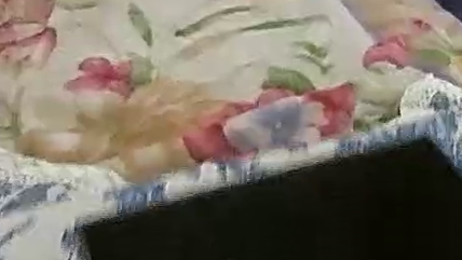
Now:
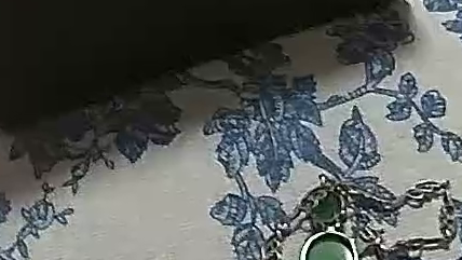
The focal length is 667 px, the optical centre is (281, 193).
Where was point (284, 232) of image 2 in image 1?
out of view
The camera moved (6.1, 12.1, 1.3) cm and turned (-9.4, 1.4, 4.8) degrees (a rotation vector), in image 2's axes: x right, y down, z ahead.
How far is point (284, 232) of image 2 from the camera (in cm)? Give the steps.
Match in image 1: out of view, so can't triangulate
Estimated depth: about 15.0 cm
